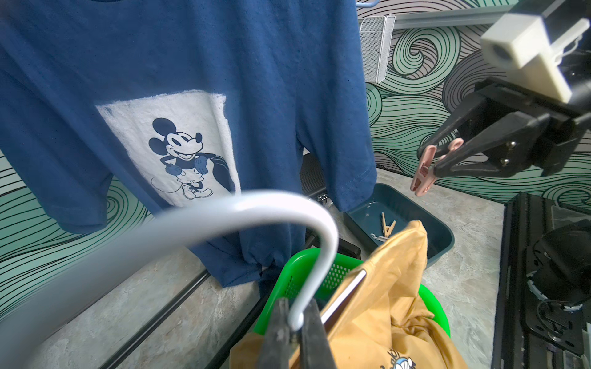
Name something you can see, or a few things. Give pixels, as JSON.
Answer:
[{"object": "white hanger", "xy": [255, 204]}]

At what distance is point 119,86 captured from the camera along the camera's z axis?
241 millimetres

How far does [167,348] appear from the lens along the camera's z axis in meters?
0.409

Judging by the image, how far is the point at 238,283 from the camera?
0.476 meters

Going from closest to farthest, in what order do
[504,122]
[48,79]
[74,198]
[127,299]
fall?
[504,122] < [48,79] < [74,198] < [127,299]

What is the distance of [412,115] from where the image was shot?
0.689m

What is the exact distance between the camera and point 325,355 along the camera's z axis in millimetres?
62

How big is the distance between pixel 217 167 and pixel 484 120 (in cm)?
34.7

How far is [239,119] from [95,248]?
0.504 metres

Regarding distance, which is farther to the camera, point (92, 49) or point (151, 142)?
point (151, 142)

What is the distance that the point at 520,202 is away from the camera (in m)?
0.566

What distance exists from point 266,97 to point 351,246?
0.382 m

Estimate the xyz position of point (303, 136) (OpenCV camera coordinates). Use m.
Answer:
(0.017, -0.068, 0.291)

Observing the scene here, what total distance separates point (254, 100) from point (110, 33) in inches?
5.96

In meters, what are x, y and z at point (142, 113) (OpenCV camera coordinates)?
(-0.188, -0.089, 0.262)

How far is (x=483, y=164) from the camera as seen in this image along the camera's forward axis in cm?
22.4

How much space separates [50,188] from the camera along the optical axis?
0.268m
